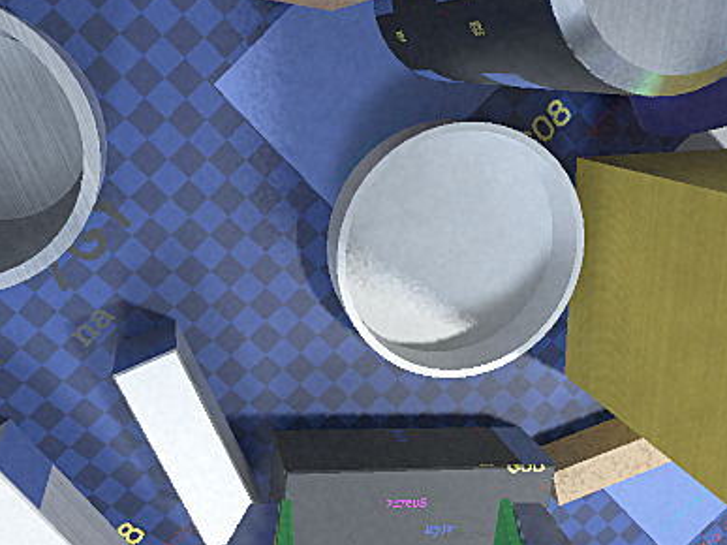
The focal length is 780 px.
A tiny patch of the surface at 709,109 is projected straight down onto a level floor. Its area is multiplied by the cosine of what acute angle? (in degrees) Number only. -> 52
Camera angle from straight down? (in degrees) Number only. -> 20
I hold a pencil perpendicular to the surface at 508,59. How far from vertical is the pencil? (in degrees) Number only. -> 90
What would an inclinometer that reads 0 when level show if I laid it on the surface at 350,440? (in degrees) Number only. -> 90
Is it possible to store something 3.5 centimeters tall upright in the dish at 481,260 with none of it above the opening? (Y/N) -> N
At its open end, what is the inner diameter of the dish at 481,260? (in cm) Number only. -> 8.5
